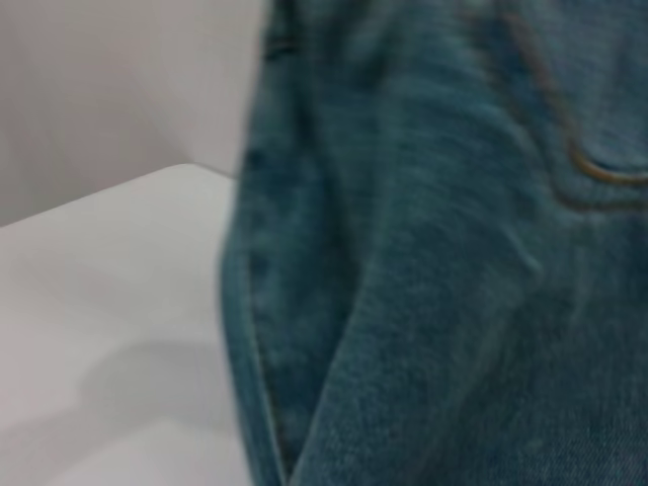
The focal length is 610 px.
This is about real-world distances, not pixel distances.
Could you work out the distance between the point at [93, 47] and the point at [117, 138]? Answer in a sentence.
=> The vector from the point at [93, 47] to the point at [117, 138] has a length of 11.3 cm.
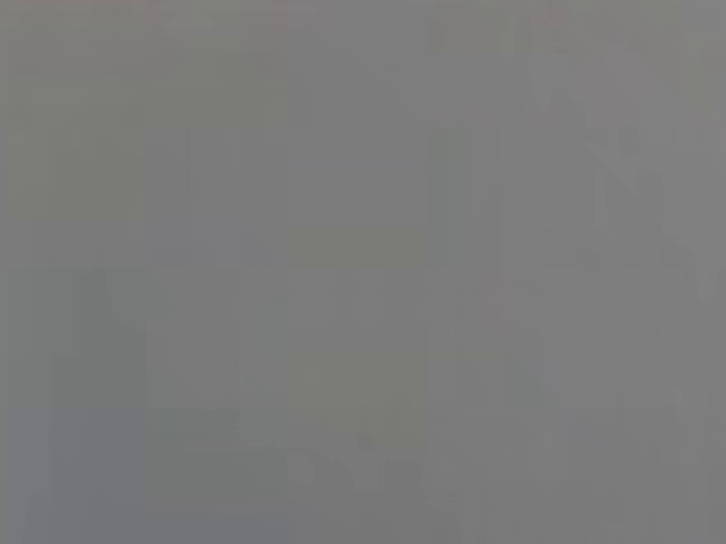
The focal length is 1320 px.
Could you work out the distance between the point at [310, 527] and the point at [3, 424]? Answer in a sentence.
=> The vector from the point at [310, 527] to the point at [3, 424] has a length of 9.8 cm.
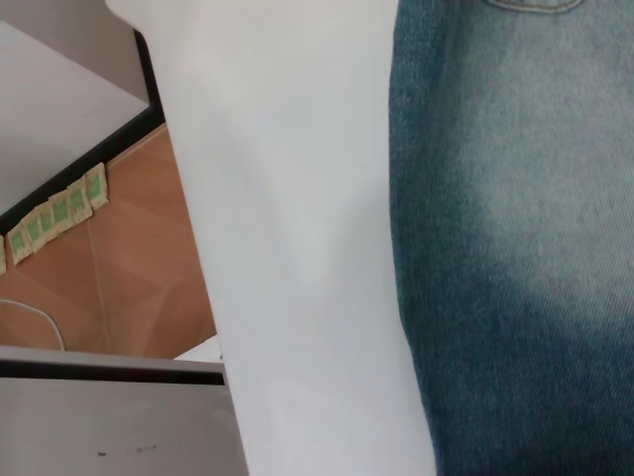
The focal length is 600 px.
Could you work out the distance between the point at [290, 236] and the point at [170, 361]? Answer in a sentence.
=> The vector from the point at [290, 236] to the point at [170, 361] has a length of 39.6 cm.
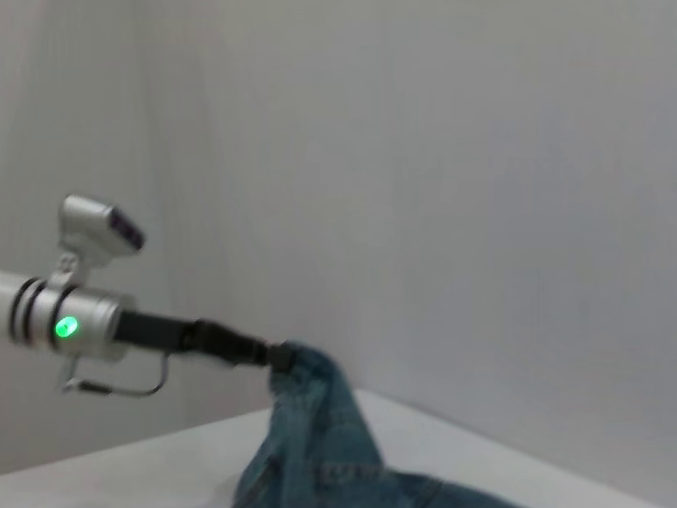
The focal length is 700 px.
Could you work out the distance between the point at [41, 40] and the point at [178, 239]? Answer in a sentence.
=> The vector from the point at [41, 40] to the point at [178, 239] has a length of 41.5 cm.
